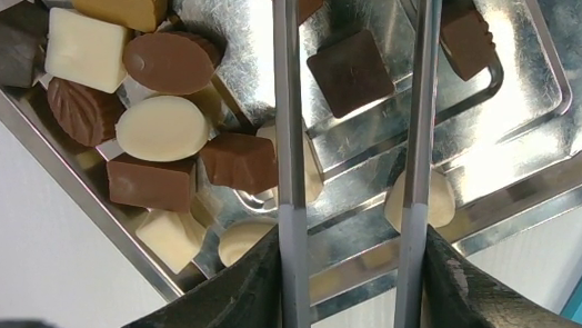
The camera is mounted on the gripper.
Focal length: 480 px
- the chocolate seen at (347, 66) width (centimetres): 2.6
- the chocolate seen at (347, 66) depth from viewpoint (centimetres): 18.5
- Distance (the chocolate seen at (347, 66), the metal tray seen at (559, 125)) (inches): 3.9
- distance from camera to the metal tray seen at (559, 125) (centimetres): 21.4
